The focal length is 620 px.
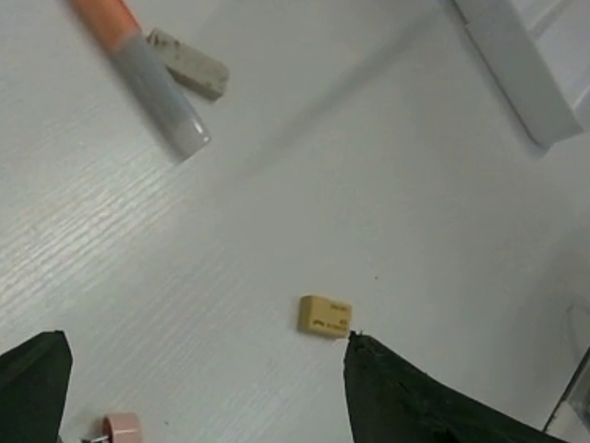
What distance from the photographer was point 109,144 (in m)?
0.347

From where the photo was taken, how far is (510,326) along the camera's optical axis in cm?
51.5

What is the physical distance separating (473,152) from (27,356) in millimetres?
469

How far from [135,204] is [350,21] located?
233 millimetres

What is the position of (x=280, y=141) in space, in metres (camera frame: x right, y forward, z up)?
(-0.010, 0.419, 0.053)

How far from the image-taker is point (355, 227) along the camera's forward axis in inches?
17.37

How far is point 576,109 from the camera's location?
57.6 centimetres

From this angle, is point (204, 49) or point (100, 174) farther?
point (204, 49)

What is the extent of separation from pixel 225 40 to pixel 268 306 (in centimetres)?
17.5

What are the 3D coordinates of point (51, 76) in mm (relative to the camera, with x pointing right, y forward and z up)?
(-134, 336, 80)

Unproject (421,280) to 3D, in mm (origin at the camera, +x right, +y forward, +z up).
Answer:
(92, 468, -44)

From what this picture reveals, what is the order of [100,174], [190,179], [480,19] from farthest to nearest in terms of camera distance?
1. [480,19]
2. [190,179]
3. [100,174]

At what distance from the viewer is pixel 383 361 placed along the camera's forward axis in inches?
4.77

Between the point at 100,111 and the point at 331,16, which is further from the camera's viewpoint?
the point at 331,16

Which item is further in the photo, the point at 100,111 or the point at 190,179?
the point at 190,179

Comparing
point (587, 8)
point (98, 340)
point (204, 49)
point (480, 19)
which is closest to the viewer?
point (98, 340)

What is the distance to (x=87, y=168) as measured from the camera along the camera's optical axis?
1.104 feet

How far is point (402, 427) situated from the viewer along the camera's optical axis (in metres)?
0.101

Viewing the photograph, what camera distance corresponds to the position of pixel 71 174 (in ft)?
1.084

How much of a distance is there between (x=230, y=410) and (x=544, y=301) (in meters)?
0.320

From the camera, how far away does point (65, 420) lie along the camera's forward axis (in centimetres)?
29.9

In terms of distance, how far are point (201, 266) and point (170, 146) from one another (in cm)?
7.4

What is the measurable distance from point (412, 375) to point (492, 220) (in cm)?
44.1
